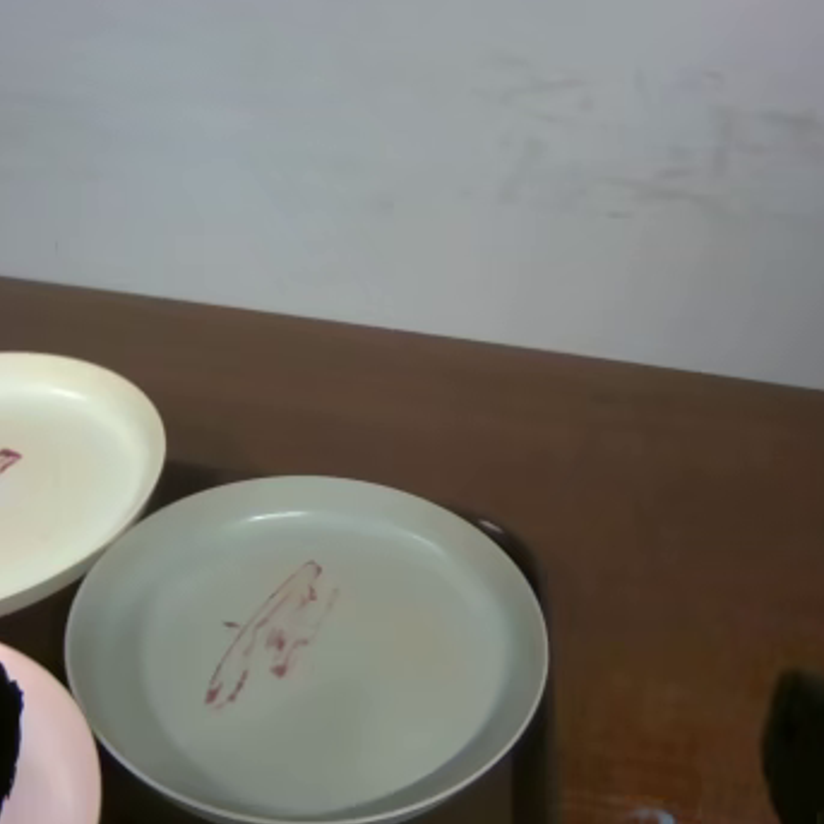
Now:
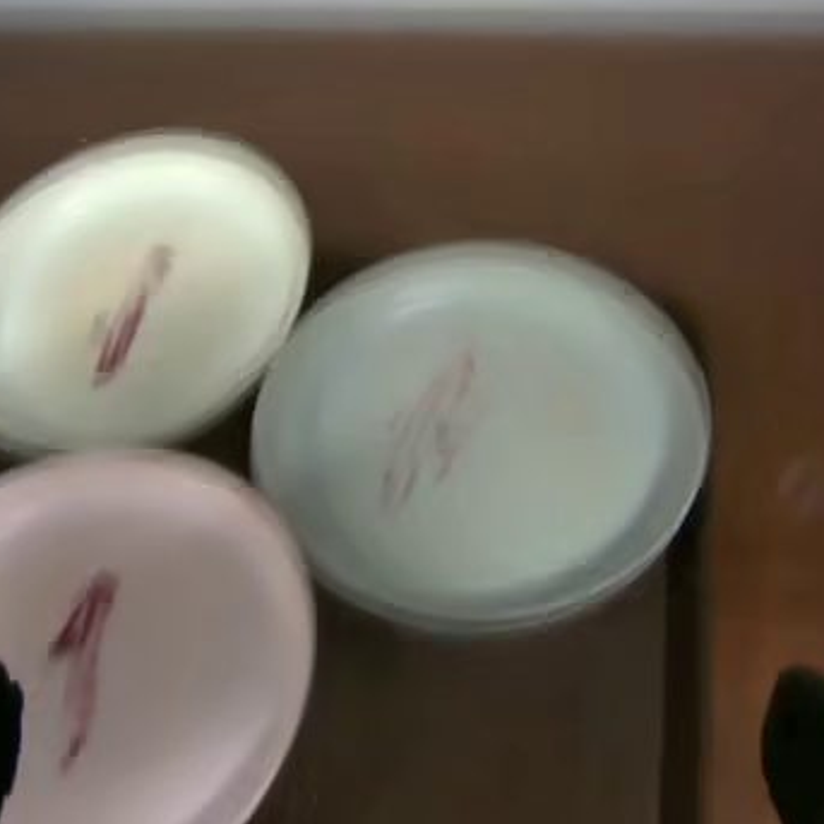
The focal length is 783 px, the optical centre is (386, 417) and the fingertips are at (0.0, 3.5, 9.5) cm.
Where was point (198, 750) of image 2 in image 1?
out of view
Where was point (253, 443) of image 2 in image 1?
[67, 633]
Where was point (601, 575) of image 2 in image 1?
[445, 785]
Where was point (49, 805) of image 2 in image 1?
out of view
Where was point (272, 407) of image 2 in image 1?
[93, 600]
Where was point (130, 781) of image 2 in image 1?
out of view
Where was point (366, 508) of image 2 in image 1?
[188, 704]
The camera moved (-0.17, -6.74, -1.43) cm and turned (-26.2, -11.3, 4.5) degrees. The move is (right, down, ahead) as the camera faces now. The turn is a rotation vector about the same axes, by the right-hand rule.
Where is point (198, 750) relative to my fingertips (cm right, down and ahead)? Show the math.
In image 1: out of view, so can't triangulate
Estimated depth ~ 26.5 cm
Right of the camera = (x - centre x) * depth / focal length = (198 - 386) * 26.5 / 783 = -6.4 cm
Down from the camera = (y - centre y) * depth / focal length = (750 - 417) * 26.5 / 783 = 11.3 cm
Offset = (right, down, depth) - fingertips = (-6.4, 11.3, 26.5) - (0.0, 3.5, 9.5) = (-6.4, 7.8, 17.0) cm
Between the fingers? no
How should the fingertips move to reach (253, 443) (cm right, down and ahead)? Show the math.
In image 1: (67, 633)
Lens distortion: small
Corrected for the turn = (67, 633) rotated by (26.2, 11.3, -4.5) degrees = (245, 282)
Shift in y = 282 - 443 = -161 px
Pixels from centre = 282 - 417 = -135 px
Depth = (focal length * move down - pixels from centre * move ahead) / shift = (783 * (-6.74) - (-135) * (-1.43)) / (-161) = (-5277.42 - 193.05) / (-161) = -5470.47 / (-161) = 34.0 cm
Right of the camera = (x - centre x) * depth / focal length = (253 - 386) * 34.0 / 783 = -5.8 cm
Down from the camera = (y - centre y) * depth / focal length = (443 - 417) * 34.0 / 783 = 1.1 cm
Offset = (right, down, depth) - fingertips = (-5.8, 1.1, 34.0) - (0.0, 3.5, 9.5) = (-5.8, -2.4, 24.5) cm
Between the fingers? no
